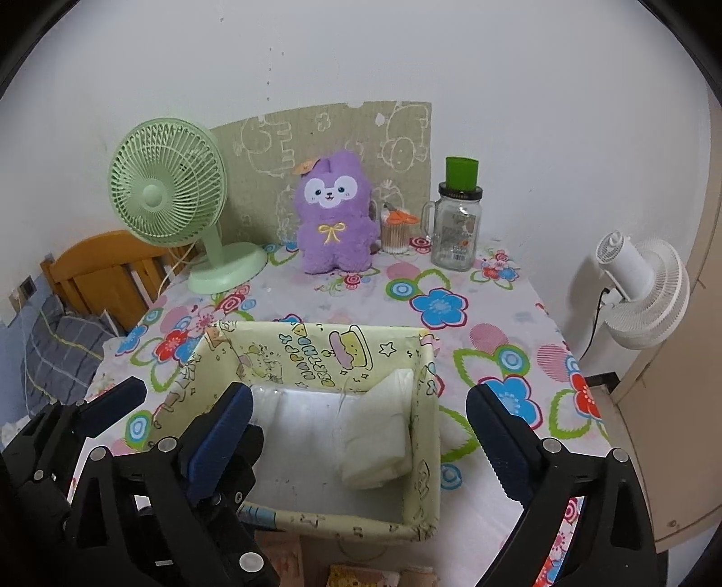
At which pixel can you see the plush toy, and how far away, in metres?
[334, 216], 0.435 metres

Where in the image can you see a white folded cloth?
(379, 434)

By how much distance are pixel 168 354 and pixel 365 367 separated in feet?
1.025

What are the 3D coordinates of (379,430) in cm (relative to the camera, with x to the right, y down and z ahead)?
(1.4, 8.7, 18.5)

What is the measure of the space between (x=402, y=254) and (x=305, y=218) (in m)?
0.190

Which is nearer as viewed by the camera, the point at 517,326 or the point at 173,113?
the point at 517,326

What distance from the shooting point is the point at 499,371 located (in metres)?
0.289

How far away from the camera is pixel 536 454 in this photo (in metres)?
0.062

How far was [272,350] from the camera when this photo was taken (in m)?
0.240

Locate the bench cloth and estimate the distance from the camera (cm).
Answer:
(496, 325), 34.9 cm

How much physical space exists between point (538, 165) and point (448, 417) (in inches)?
21.37

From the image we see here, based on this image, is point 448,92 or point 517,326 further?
point 448,92

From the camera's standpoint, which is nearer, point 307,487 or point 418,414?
point 418,414

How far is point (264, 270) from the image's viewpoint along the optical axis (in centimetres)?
50.7

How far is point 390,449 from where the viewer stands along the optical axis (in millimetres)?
166

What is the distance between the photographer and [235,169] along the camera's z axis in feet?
1.616

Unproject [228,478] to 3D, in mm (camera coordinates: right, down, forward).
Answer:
(-48, 62, 80)

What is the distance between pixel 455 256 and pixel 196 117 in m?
0.594

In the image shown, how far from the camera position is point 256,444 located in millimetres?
107

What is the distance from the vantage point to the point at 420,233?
53.2 centimetres

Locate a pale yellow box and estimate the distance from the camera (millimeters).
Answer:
(426, 434), 153 millimeters

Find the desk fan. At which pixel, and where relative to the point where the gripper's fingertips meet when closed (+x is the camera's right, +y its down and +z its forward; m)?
(176,198), offset (-0.261, -0.193, 0.182)
